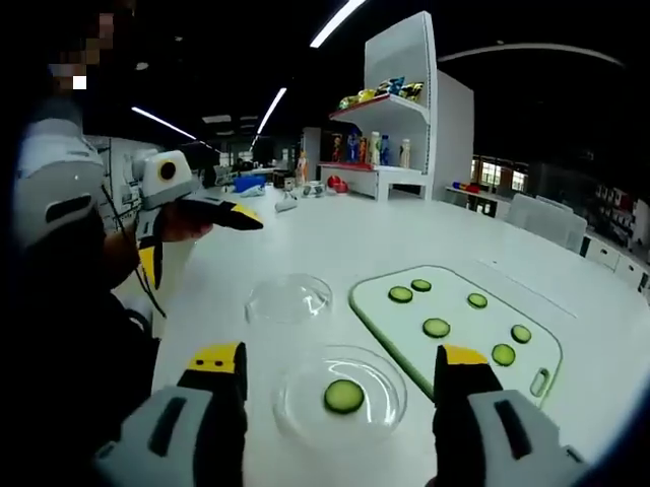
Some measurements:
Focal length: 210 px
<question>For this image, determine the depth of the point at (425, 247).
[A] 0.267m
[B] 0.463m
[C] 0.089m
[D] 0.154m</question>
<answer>B</answer>
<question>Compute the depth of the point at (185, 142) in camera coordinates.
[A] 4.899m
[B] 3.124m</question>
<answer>A</answer>
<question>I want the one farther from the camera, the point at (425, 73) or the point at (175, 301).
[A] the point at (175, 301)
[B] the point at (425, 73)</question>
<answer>B</answer>
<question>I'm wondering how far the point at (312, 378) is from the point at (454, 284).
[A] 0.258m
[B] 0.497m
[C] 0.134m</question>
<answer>A</answer>
